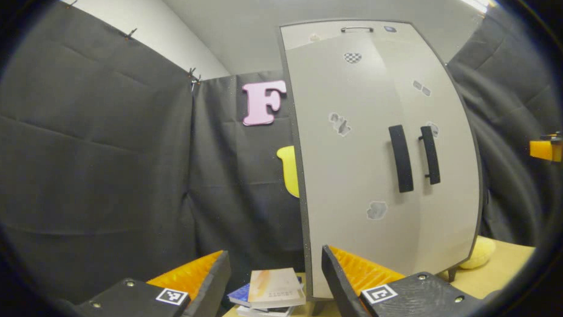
### In this picture, how far from the camera is the point at (344, 286)?
A. 0.08m
B. 0.17m
A.

### In three-dimensional space, how far apart are the point at (361, 41) and the point at (344, 286)?
A. 0.67m
B. 0.44m
A.

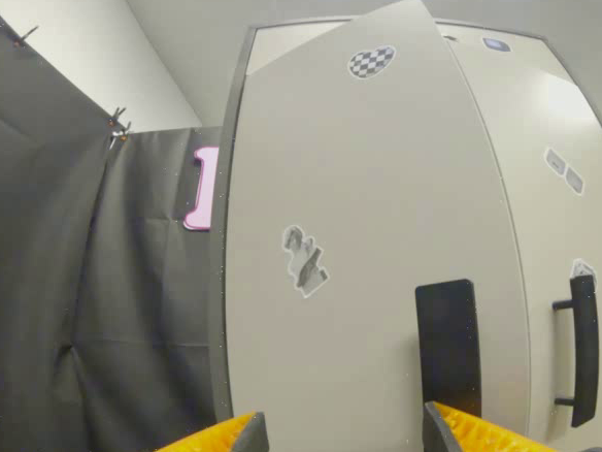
### In this picture, how far from the camera is the point at (221, 250)?
A. 0.22m
B. 0.34m
C. 0.52m
D. 0.80m
B.

### In three-dimensional space, how far apart are the point at (142, 420) and the point at (221, 250)?
A. 0.77m
B. 0.43m
A.

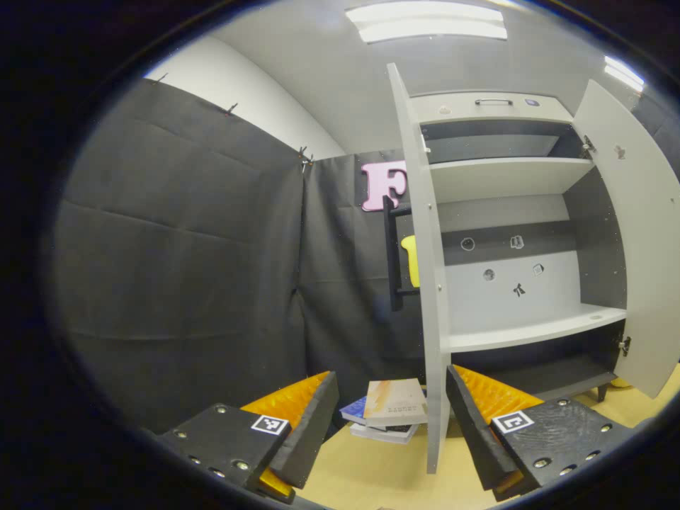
### In this picture, how far from the camera is the point at (490, 183)?
A. 0.28m
B. 0.52m
B.

### In three-dimensional space, how far apart are the point at (344, 229) and the point at (310, 177)?
A. 0.47m
B. 0.12m
C. 0.30m
D. 0.19m
A.

